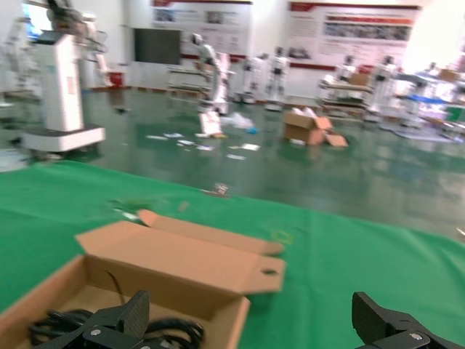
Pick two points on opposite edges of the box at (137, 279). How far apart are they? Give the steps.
True span ≈ 30.8 cm
Endpoints: (46, 279), (282, 279)
Span in pixels = 282 - 46 = 236 px
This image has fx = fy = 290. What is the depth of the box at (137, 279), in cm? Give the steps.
Distance = focal length × true span / span in pixels = 290 × 30.8 / 236 = 37.8 cm
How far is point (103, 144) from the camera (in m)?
3.461
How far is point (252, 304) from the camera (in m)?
0.414
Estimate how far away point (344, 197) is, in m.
2.712
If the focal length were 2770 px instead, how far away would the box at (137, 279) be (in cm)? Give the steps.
Distance = focal length × true span / span in pixels = 2770 × 30.8 / 236 = 361.5 cm
